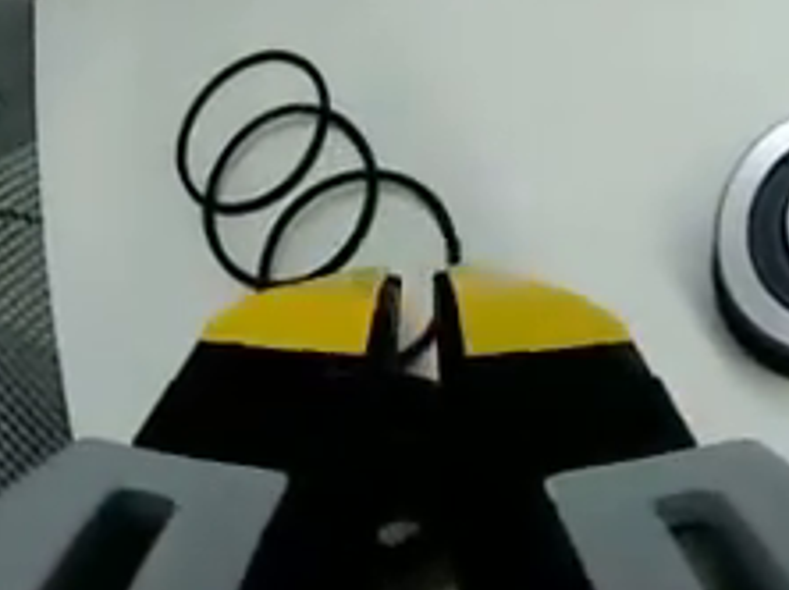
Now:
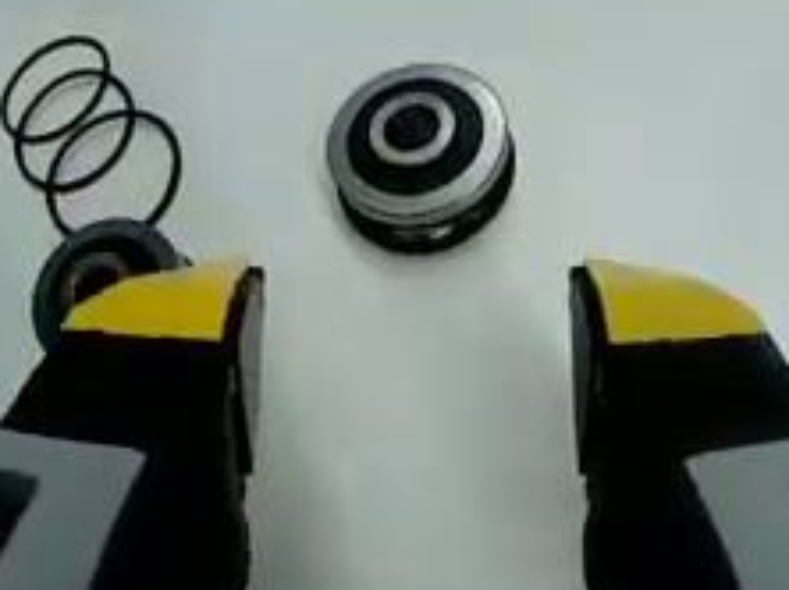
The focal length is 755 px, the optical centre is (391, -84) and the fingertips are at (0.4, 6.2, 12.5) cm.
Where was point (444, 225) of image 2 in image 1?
out of view
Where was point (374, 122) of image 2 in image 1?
out of view
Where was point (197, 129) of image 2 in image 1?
[474, 199]
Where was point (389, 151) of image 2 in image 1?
out of view
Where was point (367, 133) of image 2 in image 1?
[783, 222]
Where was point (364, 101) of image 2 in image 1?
[770, 168]
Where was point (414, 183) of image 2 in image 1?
out of view
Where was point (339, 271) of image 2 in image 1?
[709, 394]
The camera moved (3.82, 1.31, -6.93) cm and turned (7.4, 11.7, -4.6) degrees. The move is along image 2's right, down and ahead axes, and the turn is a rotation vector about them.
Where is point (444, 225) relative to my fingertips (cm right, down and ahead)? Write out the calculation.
Match in image 1: out of view, so can't triangulate
Estimated depth ≈ 15.1 cm
Right of the camera ≈ 1.1 cm
Down from the camera ≈ 6.6 cm
From the fingertips = (right, down, depth) - fingertips = (1.1, 6.6, 15.1) - (0.4, 6.2, 12.5) = (0.7, 0.4, 2.6) cm
Would the fingertips close on that exact spot? no
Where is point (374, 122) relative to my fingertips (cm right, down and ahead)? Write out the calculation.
Match in image 1: out of view, so can't triangulate
Estimated depth ≈ 16.7 cm
Right of the camera = (x - centre x) × depth / focal length = (374 - 391) × 16.7 / 755 = -0.4 cm
Down from the camera = (y - centre y) × depth / focal length = (122 - (-84)) × 16.7 / 755 = 4.6 cm
From the fingertips = (right, down, depth) - fingertips = (-0.4, 4.6, 16.7) - (0.4, 6.2, 12.5) = (-0.8, -1.6, 4.2) cm
Would the fingertips close on that exact spot? no
